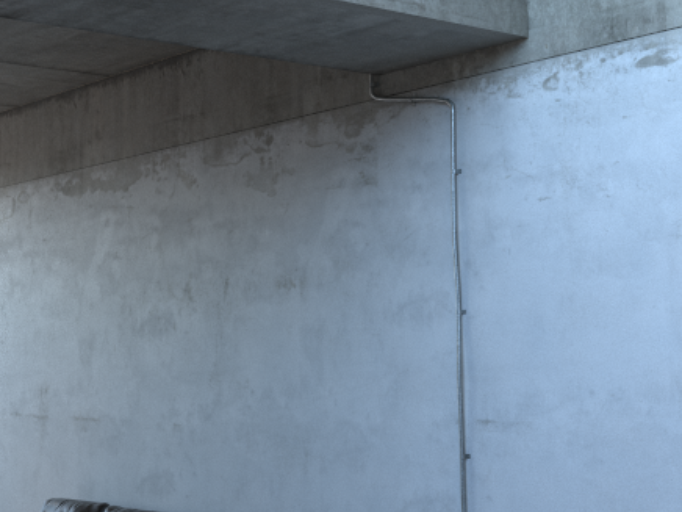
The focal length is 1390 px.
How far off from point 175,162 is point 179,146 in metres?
0.10

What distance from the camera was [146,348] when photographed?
911 cm

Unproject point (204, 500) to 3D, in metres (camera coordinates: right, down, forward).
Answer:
(-0.83, 1.47, 8.54)

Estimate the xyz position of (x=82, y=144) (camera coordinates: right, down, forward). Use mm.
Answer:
(-1831, -790, 9862)

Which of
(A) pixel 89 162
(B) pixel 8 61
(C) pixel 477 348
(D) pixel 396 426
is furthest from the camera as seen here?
(A) pixel 89 162

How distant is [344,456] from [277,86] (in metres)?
2.18

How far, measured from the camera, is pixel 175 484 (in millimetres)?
8781

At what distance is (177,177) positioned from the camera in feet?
29.2

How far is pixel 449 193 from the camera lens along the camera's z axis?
6.96 m

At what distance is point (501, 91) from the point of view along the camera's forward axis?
6.70 metres

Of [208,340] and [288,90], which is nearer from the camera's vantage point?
[288,90]

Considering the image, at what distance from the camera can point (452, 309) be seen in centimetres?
692

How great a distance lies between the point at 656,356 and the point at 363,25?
1.96m

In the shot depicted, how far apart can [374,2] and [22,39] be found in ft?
10.8

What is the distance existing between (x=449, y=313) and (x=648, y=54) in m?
1.70

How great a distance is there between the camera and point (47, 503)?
9.43m

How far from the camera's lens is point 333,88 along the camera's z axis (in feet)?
25.3

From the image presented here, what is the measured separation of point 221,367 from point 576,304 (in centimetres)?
283

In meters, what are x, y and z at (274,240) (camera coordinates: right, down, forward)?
(-0.38, -0.09, 8.08)

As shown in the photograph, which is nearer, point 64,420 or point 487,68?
point 487,68

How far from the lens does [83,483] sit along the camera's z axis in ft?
31.7

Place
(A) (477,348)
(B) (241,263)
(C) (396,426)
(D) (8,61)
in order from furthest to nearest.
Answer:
1. (D) (8,61)
2. (B) (241,263)
3. (C) (396,426)
4. (A) (477,348)

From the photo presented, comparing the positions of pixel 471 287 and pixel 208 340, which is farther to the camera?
pixel 208 340
